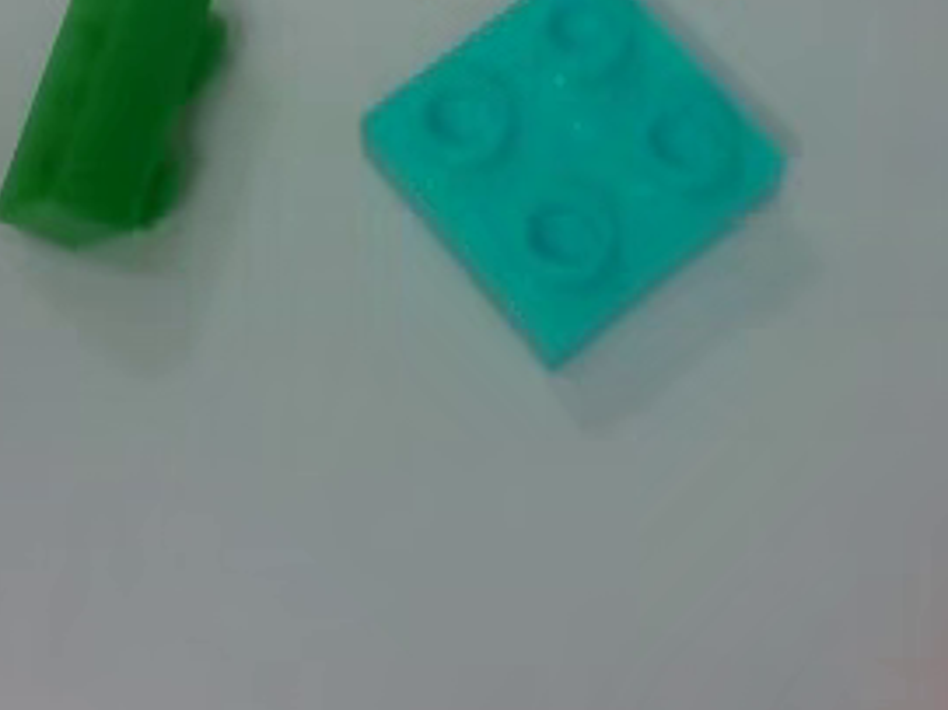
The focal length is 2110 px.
A gripper closing on the teal flat block seen at column 575, row 152 needs an opening of about 3.4 cm.
In this image, the depth of the teal flat block seen at column 575, row 152 is roughly 21.6 cm.
In camera coordinates, the green block seen at column 106, row 85 has a depth of 21.4 cm.
